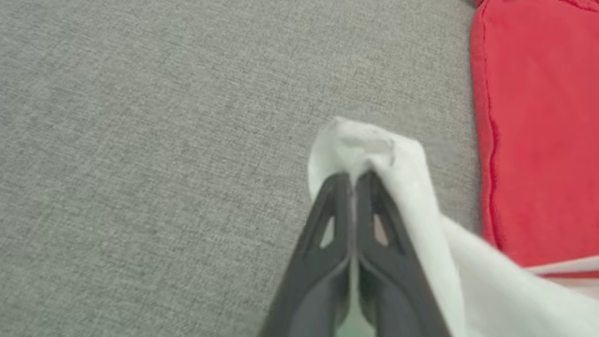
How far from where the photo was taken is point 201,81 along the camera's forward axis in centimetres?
19.3

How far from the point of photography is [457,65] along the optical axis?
9.43 inches

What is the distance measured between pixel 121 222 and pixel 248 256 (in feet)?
0.13

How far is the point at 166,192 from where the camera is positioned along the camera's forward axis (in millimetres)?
157

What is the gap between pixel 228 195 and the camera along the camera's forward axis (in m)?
0.16

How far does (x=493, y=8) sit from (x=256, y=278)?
0.23 metres

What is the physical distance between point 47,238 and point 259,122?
8.2 centimetres

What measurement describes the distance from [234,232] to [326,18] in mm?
140

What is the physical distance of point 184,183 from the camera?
0.529ft

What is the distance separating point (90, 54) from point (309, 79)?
91mm

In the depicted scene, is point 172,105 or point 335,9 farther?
point 335,9

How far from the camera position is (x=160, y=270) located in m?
0.14

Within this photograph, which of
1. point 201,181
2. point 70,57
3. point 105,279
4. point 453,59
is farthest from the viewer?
point 453,59

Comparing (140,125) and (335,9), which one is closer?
(140,125)

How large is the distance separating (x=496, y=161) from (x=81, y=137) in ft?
0.52

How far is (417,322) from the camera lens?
69mm

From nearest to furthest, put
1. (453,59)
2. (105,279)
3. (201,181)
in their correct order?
(105,279) < (201,181) < (453,59)

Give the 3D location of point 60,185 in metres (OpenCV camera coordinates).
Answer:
(-0.076, 0.005, 0.153)

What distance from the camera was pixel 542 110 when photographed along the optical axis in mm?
226

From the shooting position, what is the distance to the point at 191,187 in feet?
0.53

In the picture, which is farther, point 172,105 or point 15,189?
point 172,105

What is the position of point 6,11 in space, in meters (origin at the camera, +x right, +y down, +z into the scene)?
(-0.126, -0.067, 0.202)

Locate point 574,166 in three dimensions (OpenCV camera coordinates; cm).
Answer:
(12.7, -0.1, 20.3)
